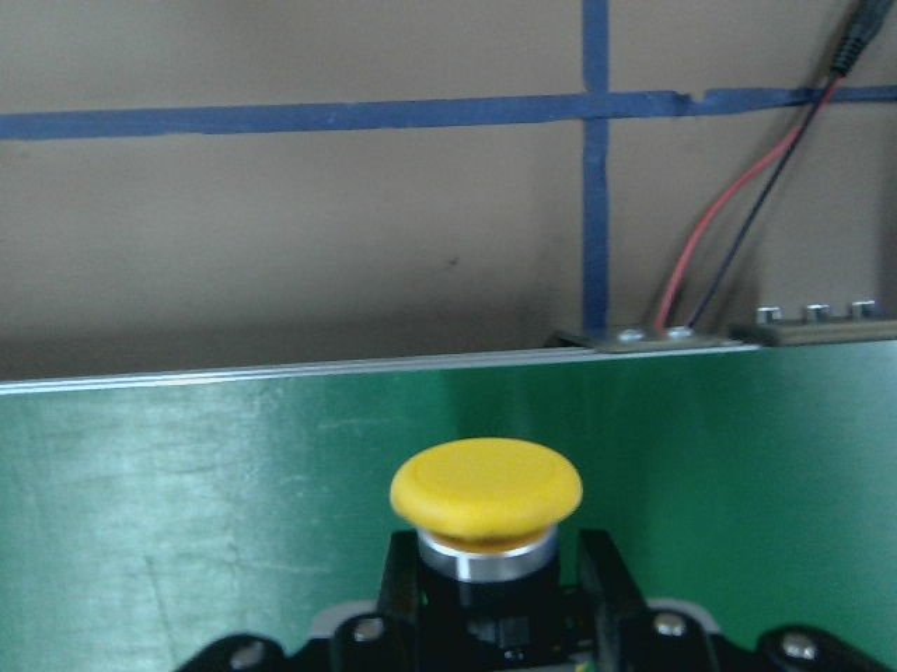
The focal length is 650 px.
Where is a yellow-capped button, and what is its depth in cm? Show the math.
Pixel: (481, 493)
Endpoints: (391, 494), (580, 494)
Size in pixels = 580 - 391 = 189 px
True size ~ 4.2 cm
Distance from the camera = focal length * true size / size in pixels = 650 * 4.2 / 189 = 14.4 cm
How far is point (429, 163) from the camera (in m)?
0.25
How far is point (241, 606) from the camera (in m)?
0.19
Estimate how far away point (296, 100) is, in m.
0.25
